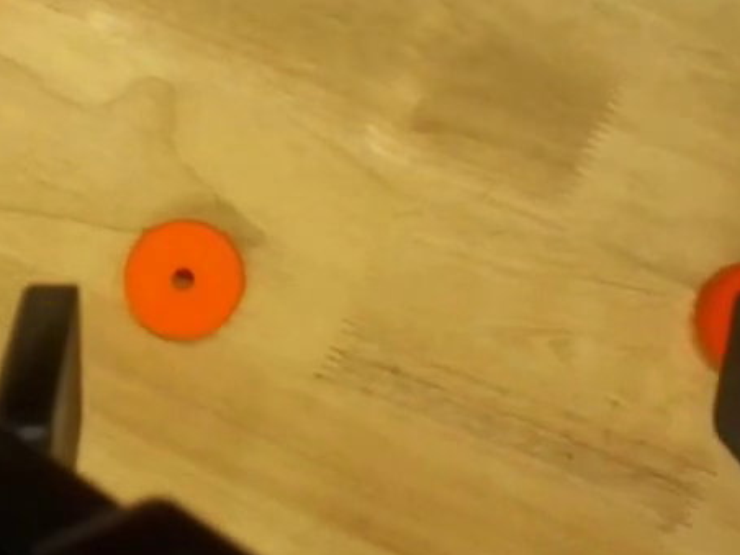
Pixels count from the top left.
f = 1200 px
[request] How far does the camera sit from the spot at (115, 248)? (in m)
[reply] 0.372
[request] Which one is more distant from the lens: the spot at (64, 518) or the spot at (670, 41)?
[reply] spot at (670, 41)
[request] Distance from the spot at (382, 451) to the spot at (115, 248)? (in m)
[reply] 0.108
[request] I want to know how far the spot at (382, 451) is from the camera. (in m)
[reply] 0.399
